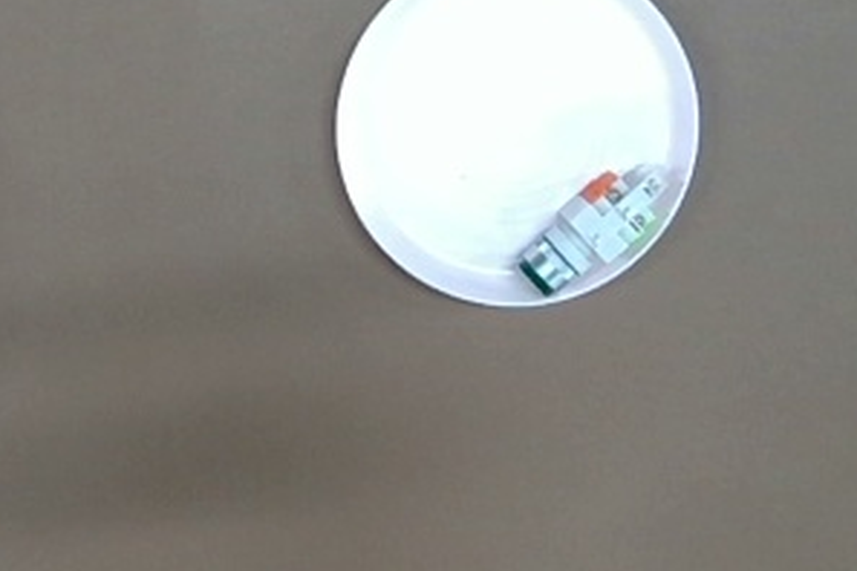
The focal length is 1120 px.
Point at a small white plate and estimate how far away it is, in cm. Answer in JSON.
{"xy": [520, 76], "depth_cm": 58.0}
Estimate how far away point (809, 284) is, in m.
0.590
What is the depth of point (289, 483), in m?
0.623
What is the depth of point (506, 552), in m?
0.620
